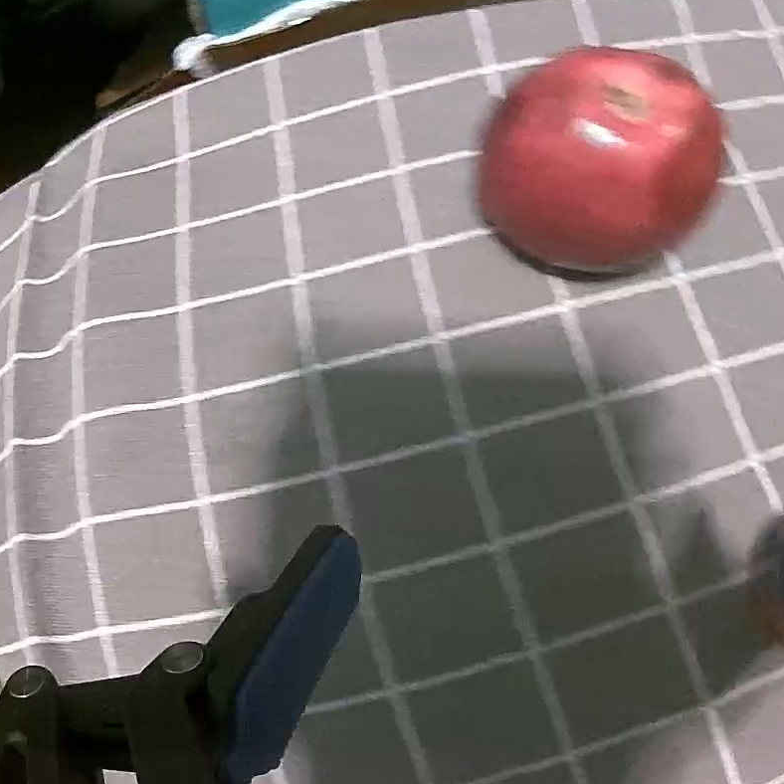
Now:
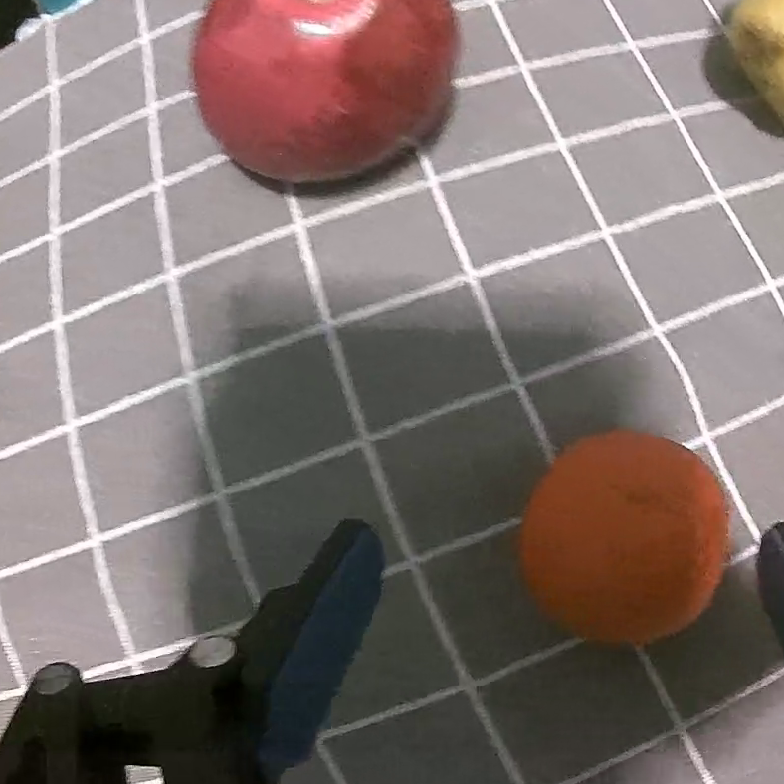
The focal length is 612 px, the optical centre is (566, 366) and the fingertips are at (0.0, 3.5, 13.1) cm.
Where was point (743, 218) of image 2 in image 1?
out of view
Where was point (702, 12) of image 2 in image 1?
out of view
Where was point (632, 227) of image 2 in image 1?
out of view
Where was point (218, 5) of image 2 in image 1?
[524, 104]
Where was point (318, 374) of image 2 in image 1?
[573, 438]
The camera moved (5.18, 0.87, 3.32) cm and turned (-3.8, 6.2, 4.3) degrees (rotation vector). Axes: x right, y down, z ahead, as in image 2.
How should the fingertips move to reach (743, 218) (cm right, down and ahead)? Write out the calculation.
Match in image 1: out of view, so can't triangulate
Depth by eye ≈ 18.0 cm
Right of the camera ≈ 5.5 cm
Down from the camera ≈ -4.6 cm
From the fingertips = (right, down, depth) − fingertips = (5.5, -4.6, 18.0) − (0.0, 3.5, 13.1) = (5.5, -8.1, 4.9) cm
If I closed now, would that point be between the fingertips? no
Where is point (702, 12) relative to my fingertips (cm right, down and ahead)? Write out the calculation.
Match in image 1: out of view, so can't triangulate
Depth by eye ≈ 20.0 cm
Right of the camera ≈ 5.2 cm
Down from the camera ≈ -13.4 cm
From the fingertips = (right, down, depth) − fingertips = (5.2, -13.4, 20.0) − (0.0, 3.5, 13.1) = (5.2, -16.9, 6.9) cm
If I closed now, would that point be between the fingertips? no
